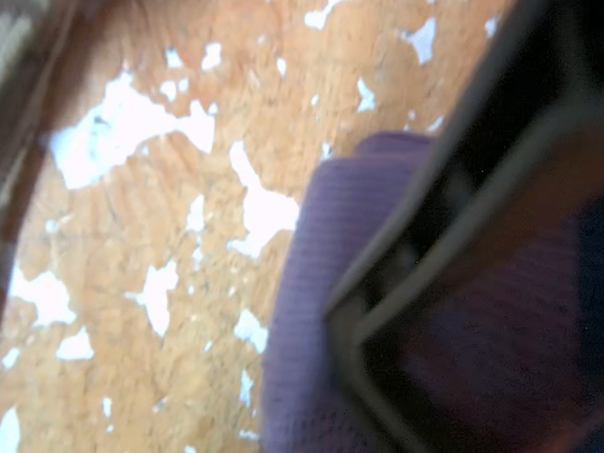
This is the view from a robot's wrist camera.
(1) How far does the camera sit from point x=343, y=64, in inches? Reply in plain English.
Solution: Around 4.0 inches.
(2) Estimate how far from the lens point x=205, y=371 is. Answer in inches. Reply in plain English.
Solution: Looks like 4.2 inches.
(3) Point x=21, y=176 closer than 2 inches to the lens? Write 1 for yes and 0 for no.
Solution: 0
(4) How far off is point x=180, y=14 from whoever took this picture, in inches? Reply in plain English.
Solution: It's about 3.6 inches away.
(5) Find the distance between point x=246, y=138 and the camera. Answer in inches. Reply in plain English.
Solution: 3.9 inches, roughly.
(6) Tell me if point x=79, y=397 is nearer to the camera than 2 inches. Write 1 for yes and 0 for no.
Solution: 0
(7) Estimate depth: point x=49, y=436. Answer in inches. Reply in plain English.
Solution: About 4.0 inches.
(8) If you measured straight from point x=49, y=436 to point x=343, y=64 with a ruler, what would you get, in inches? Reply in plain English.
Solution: approx 3.8 inches
